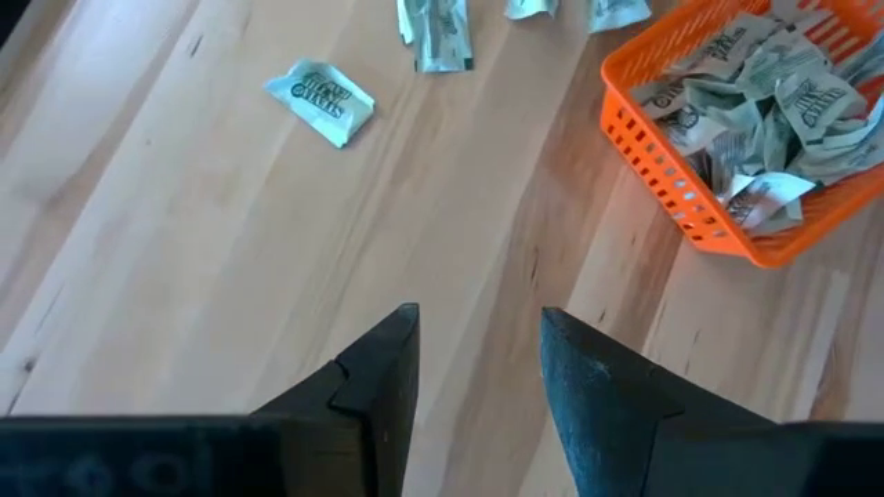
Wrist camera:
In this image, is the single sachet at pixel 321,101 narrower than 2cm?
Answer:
no
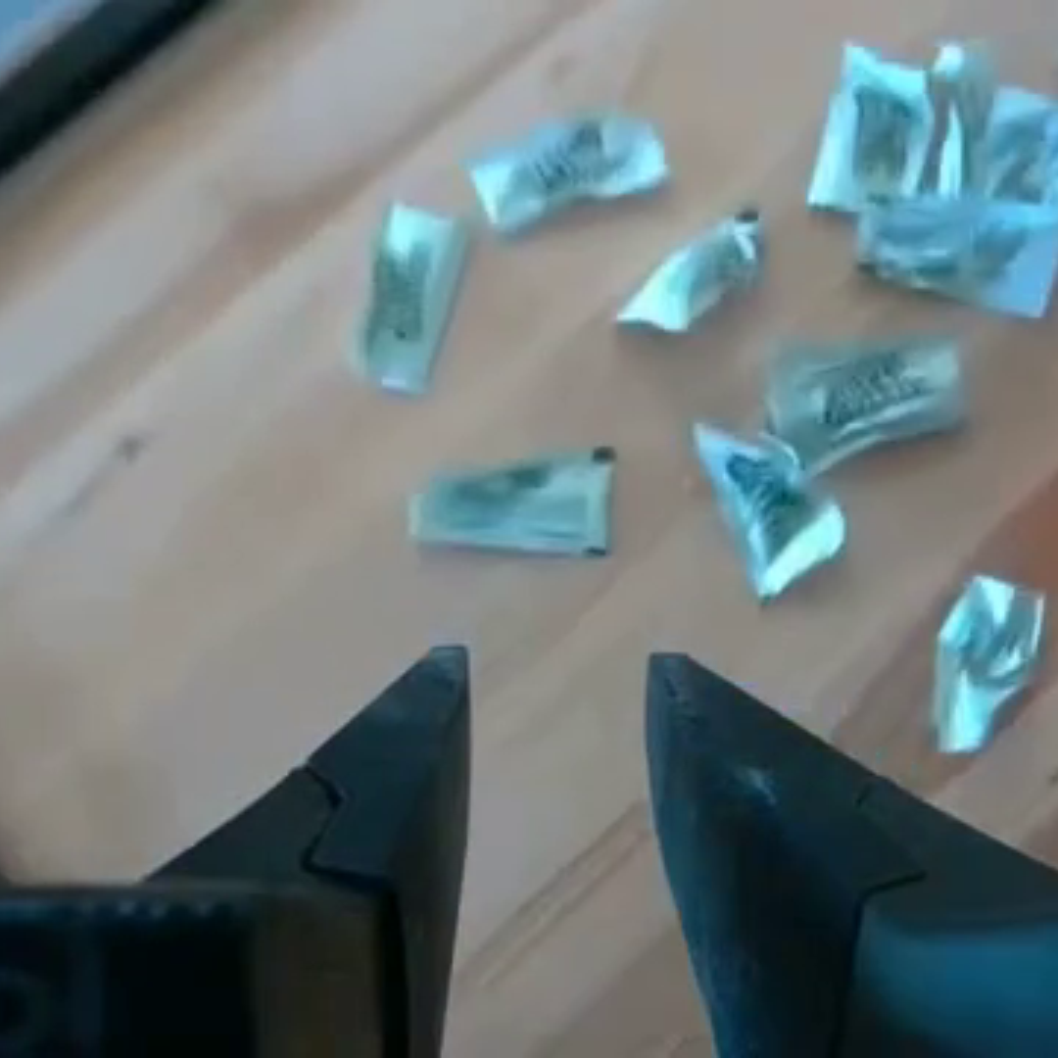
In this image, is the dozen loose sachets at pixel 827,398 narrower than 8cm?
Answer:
yes
